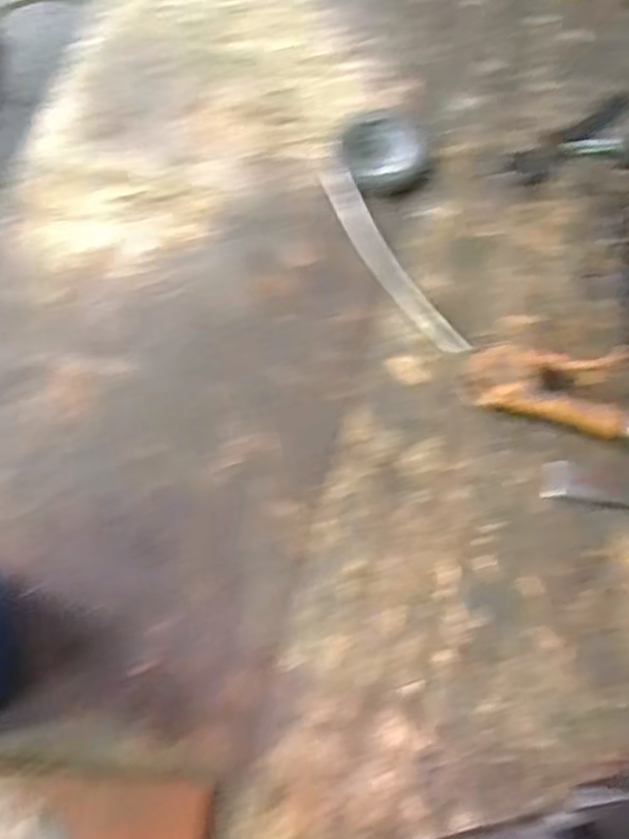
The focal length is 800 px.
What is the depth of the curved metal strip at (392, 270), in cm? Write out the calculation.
Edge pixels: (323, 170), (452, 353)
Real span ~ 19.1 cm
Apparent span = sqrt((452 - 323)**2 + (353 - 170)**2) = 224 px
Distance from the camera = focal length * real span / apparent span = 800 * 19.1 / 224 = 68.2 cm
